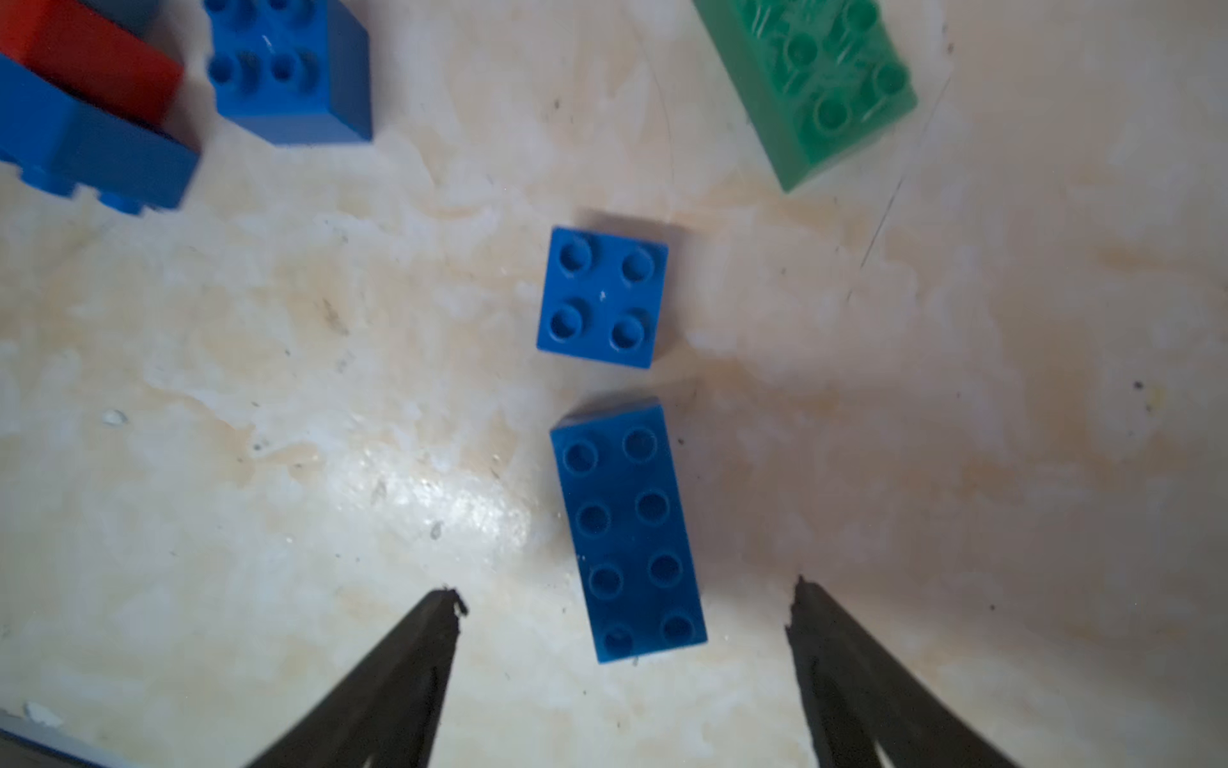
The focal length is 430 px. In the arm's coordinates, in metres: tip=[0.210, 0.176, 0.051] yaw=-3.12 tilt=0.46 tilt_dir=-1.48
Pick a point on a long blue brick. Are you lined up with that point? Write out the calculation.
Long blue brick: at (629, 531)
Where the gripper would land: (623, 573)
Offset right in the image ≈ 0.001 m
Offset up in the image ≈ 0.010 m
Image right, in the arm's axes = (cos(yaw), sin(yaw)) = (cos(-3.12), sin(-3.12)) = (-1.000, -0.022)
Image up, in the arm's axes = (-sin(yaw), cos(yaw)) = (0.022, -1.000)
Move = offset right × image right + offset up × image up = 0.001 × (-1.000, -0.022) + 0.010 × (0.022, -1.000) = (-0.001, -0.010) m
New position = tip + move = (0.210, 0.176) + (-0.001, -0.010) = (0.209, 0.166) m
Length of the move = √((-0.001)² + (-0.010)²) = 0.010 m
Lined up (within 0.02 m)? 0.010 < 0.02, so yes
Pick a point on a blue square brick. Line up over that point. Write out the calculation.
Blue square brick: at (602, 297)
Where the gripper would land: (623, 573)
Offset right in the image ≈ -0.006 m
Offset up in the image ≈ 0.071 m
Image right, in the arm's axes = (cos(yaw), sin(yaw)) = (cos(-3.12), sin(-3.12)) = (-1.000, -0.022)
Image up, in the arm's axes = (-sin(yaw), cos(yaw)) = (0.022, -1.000)
Move = offset right × image right + offset up × image up = -0.006 × (-1.000, -0.022) + 0.071 × (0.022, -1.000) = (0.008, -0.071) m
New position = tip + move = (0.210, 0.176) + (0.008, -0.071) = (0.218, 0.105) m
Length of the move = √(0.008² + (-0.071)²) = 0.071 m
Lined up before the move (within 0.02 m)? 0.071 ≥ 0.02, so no
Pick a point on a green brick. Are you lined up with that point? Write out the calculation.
Green brick: at (818, 79)
Where the gripper would land: (623, 573)
Offset right in the image ≈ 0.051 m
Offset up in the image ≈ 0.124 m
Image right, in the arm's axes = (cos(yaw), sin(yaw)) = (cos(-3.12), sin(-3.12)) = (-1.000, -0.022)
Image up, in the arm's axes = (-sin(yaw), cos(yaw)) = (0.022, -1.000)
Move = offset right × image right + offset up × image up = 0.051 × (-1.000, -0.022) + 0.124 × (0.022, -1.000) = (-0.048, -0.125) m
New position = tip + move = (0.210, 0.176) + (-0.048, -0.125) = (0.162, 0.051) m
Length of the move = √((-0.048)² + (-0.125)²) = 0.134 m
Lined up (within 0.02 m)? 0.134 ≥ 0.02, so no
